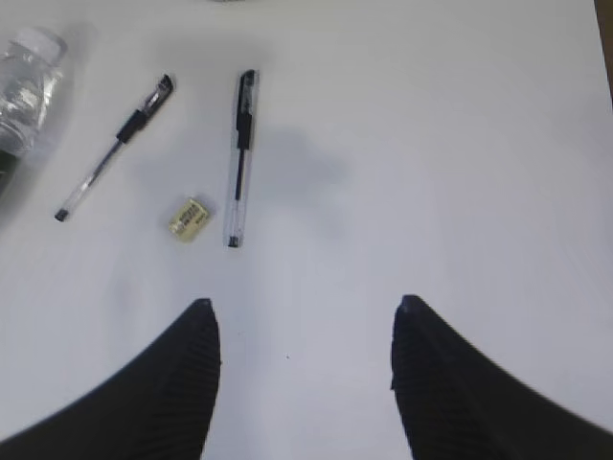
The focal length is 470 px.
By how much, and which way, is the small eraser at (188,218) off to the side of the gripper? Approximately 3.6 inches left.
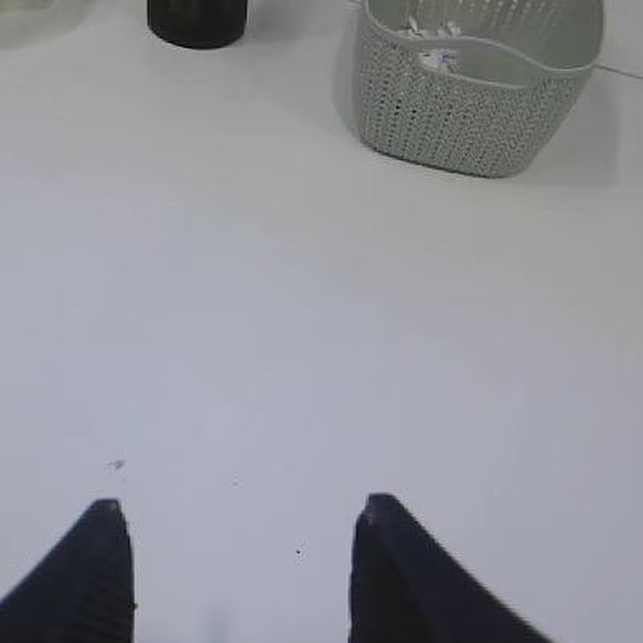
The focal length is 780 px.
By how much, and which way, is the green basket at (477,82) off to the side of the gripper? Approximately 5.9 inches right.
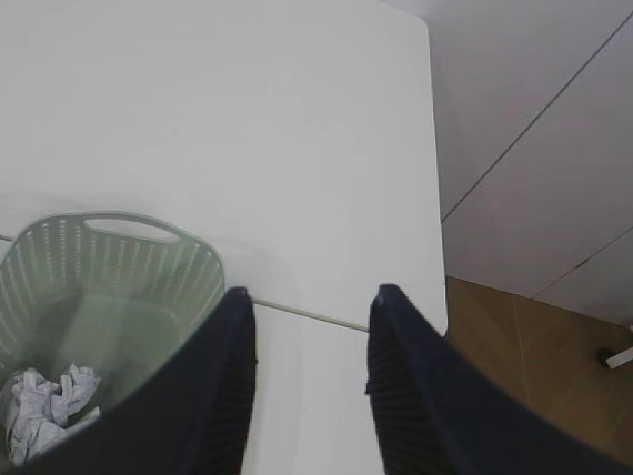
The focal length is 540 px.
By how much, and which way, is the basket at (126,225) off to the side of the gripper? Approximately 5.3 inches left.
